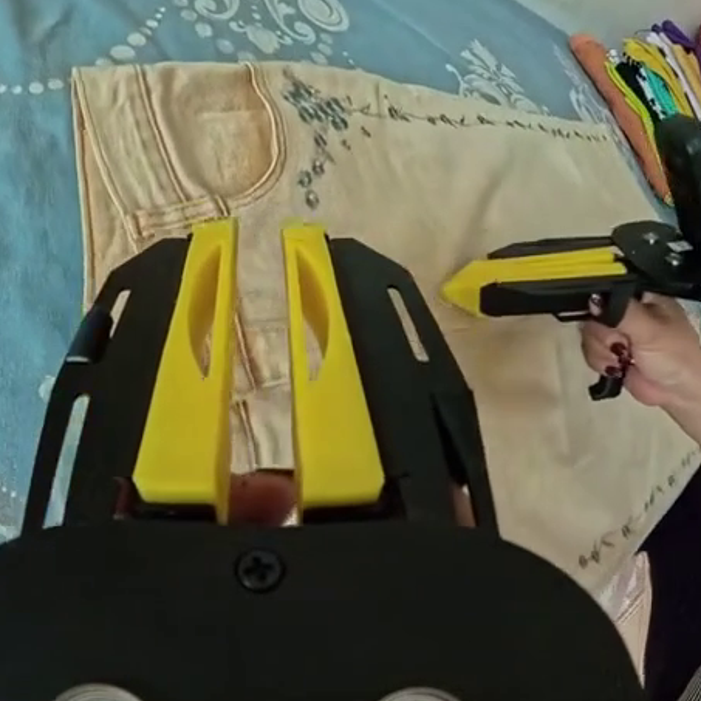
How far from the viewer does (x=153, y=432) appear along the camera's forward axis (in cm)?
7.0

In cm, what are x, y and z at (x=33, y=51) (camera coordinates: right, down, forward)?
(-20.5, -18.8, 18.7)

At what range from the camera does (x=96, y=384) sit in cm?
7.3

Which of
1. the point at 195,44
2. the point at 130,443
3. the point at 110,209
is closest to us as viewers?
the point at 130,443

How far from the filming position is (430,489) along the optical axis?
2.85 inches

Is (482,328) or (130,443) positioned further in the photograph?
(482,328)

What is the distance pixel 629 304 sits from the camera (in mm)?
228

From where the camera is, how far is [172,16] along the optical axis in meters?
0.253

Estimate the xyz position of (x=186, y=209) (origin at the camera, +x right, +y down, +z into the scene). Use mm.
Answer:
(-89, -76, 218)

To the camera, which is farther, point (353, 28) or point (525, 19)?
point (525, 19)

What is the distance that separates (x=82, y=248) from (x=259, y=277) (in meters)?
0.098

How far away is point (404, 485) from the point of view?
0.237ft

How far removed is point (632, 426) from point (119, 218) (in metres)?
0.502

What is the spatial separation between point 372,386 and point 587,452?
1.169 ft

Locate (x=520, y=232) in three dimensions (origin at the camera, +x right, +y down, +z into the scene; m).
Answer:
(0.163, -0.102, 0.390)

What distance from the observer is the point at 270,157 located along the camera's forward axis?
0.254 meters

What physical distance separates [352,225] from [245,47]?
0.580 ft

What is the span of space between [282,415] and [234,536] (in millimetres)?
170

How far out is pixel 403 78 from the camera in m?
0.379

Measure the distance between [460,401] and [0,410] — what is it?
193 mm

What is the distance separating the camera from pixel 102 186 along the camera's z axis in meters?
0.196

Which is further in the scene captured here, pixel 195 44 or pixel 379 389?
pixel 195 44

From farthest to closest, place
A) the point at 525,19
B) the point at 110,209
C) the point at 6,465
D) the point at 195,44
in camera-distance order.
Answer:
the point at 525,19 → the point at 195,44 → the point at 110,209 → the point at 6,465
